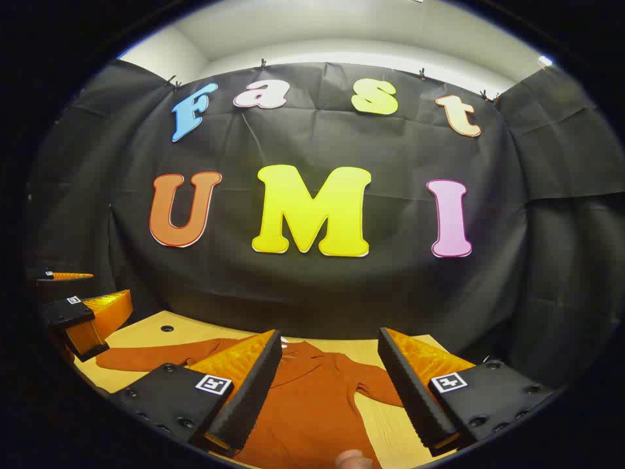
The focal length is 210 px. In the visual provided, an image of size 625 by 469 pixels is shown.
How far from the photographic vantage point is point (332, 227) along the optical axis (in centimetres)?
66.3

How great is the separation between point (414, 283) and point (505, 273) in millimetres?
489

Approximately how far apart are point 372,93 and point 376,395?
133.7 centimetres

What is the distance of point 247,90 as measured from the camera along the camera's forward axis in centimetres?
74.3

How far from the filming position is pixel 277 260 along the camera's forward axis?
0.646 meters

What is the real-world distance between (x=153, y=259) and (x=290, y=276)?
0.545 metres

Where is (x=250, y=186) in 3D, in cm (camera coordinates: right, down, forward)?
(-20.8, -18.1, 66.4)

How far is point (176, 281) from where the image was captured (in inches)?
25.03

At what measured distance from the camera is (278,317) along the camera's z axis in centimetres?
65.6

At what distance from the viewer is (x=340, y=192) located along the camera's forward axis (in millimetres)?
680

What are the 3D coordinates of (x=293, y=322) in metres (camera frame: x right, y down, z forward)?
(-0.069, 0.341, 0.657)

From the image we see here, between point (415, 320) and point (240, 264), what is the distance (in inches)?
25.35

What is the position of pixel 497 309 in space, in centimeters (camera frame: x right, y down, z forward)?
(79.4, 36.6, 58.2)

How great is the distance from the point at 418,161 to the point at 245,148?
66.4 centimetres

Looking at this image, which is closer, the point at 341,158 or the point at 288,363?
the point at 288,363

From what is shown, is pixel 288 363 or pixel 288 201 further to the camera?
pixel 288 201

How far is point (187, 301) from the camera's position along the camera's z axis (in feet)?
2.169

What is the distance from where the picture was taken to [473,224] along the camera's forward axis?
2.146 feet

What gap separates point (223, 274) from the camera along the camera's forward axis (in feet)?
2.076

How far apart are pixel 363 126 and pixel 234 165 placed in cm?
53.6

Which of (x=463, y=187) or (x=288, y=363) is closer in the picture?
(x=288, y=363)
